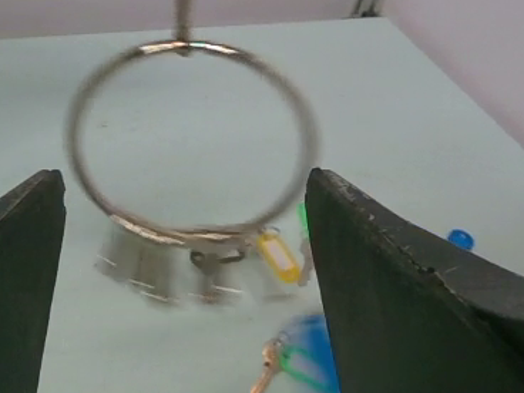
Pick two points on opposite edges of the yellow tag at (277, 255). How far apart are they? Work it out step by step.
Real size ≈ 4.9 cm
Opposite edges: (262, 235), (297, 282)
Size in pixels = √((297 − 262)² + (282 − 235)²) = 59 px
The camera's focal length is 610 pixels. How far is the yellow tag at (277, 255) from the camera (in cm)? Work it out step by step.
Distance = focal length × real size ÷ size in pixels = 610 × 4.9 ÷ 59 = 50.7 cm
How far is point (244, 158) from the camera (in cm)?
61.7
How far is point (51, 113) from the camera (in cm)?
63.2
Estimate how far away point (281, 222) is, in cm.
55.8
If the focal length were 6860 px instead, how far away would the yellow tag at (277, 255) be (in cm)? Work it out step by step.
Distance = focal length × real size ÷ size in pixels = 6860 × 4.9 ÷ 59 = 569.7 cm
